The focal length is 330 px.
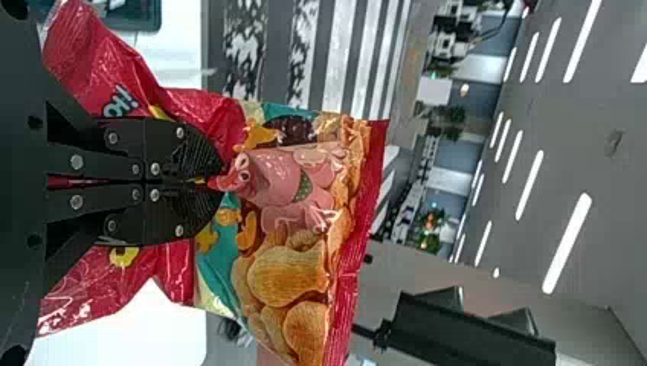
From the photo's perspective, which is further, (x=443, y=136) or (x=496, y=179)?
(x=443, y=136)

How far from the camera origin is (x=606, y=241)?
2889 millimetres

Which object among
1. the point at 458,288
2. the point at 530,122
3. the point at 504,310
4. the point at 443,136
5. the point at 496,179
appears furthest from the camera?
the point at 443,136

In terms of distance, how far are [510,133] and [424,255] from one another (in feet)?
24.481

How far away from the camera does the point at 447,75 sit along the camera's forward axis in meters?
8.944

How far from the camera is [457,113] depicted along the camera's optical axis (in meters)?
14.310

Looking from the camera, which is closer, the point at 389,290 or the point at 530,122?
the point at 389,290

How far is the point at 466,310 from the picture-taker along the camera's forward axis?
2.405m

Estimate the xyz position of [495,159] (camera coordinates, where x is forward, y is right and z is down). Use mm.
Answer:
(10257, 5336, -690)

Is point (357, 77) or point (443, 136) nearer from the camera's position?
point (357, 77)

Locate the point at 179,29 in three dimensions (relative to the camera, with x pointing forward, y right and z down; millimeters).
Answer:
(562, -247, -260)

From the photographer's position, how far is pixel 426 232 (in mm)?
10602

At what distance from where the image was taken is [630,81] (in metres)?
3.215

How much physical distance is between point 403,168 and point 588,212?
7.324 meters

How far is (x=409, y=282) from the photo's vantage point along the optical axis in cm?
265.4

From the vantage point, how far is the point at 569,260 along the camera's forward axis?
3.488 meters

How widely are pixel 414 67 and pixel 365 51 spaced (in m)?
3.267

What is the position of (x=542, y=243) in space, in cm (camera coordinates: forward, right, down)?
(442.4, 294.8, 83.4)

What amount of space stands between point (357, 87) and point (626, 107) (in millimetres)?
2696

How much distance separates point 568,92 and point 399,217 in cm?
551.7

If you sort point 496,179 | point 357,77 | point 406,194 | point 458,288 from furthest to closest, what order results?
point 406,194 > point 496,179 > point 357,77 > point 458,288

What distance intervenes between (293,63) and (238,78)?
679 millimetres

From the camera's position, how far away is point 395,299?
96.92 inches
